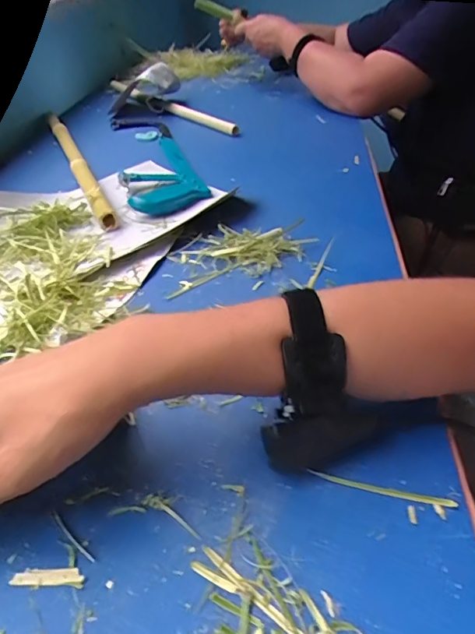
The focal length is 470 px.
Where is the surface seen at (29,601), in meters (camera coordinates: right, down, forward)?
(-0.109, 0.149, 0.245)

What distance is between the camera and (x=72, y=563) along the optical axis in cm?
25.9

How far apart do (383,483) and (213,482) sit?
0.347 feet

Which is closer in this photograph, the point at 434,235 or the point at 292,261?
the point at 292,261

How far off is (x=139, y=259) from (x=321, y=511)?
0.31 metres

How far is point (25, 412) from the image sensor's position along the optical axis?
0.799 ft

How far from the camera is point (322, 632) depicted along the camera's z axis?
0.746ft

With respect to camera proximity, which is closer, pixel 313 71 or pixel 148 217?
pixel 148 217

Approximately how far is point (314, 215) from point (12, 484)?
479 mm

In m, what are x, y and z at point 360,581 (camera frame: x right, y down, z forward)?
(0.065, 0.140, 0.248)

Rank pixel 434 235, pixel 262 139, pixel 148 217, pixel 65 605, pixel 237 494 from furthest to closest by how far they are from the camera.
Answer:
pixel 434 235
pixel 262 139
pixel 148 217
pixel 237 494
pixel 65 605

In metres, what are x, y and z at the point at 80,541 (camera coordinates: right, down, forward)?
(-0.090, 0.129, 0.268)

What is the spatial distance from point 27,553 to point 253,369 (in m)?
0.17

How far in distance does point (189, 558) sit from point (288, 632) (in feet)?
0.21

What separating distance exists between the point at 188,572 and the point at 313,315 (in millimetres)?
158

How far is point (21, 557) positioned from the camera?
0.862ft

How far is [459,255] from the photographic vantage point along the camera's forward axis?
1076 mm

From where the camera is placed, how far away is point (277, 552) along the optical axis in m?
0.26

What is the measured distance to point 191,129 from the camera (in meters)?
0.86

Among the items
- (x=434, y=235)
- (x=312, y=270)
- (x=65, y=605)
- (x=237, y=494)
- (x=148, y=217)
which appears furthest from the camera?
(x=434, y=235)

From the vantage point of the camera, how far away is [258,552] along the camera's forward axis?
0.845ft

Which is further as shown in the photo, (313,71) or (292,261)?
(313,71)

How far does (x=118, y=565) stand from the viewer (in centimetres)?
25.8
